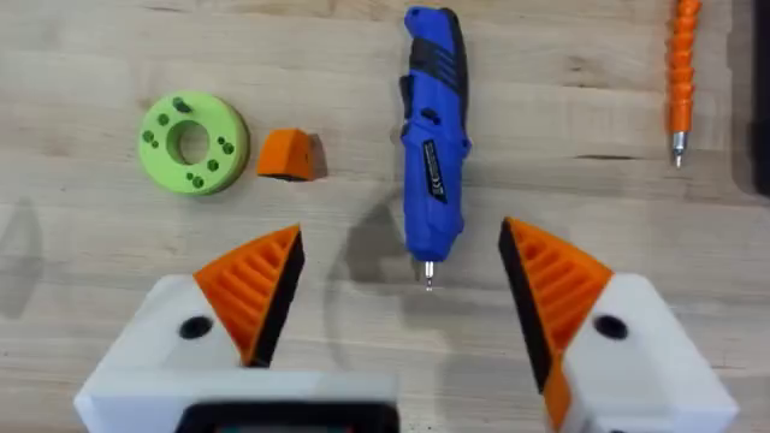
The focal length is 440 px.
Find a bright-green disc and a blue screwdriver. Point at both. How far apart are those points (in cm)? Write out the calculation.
Bright-green disc: pixel (193, 143), depth ≈ 38.9 cm
Blue screwdriver: pixel (434, 132), depth ≈ 34.2 cm
Gap across the image ≈ 20.9 cm
Depth gap = 38.9 - 34.2 = 4.7 cm
Total distance = √(gap across the image² + depth gap²) = √(20.9² + 4.7²) = 21.4 cm
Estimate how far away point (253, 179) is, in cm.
38.9
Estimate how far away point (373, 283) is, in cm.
38.7
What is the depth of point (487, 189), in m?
0.382
